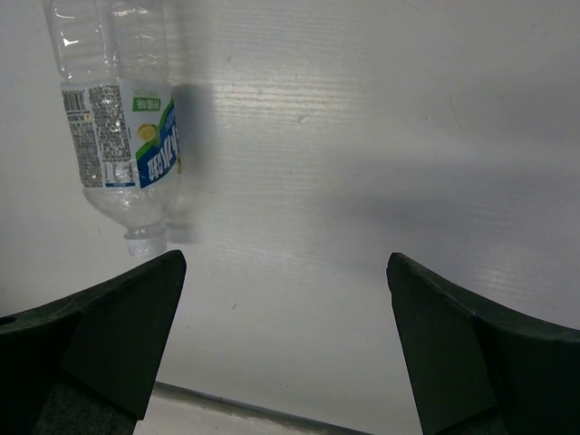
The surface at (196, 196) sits 11.7 inches from the camera.
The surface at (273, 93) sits 10.2 inches from the camera.
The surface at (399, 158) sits 9.9 inches from the camera.
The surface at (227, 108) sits 10.6 inches from the camera.
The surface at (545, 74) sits 8.6 inches from the camera.
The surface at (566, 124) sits 8.8 inches from the camera.
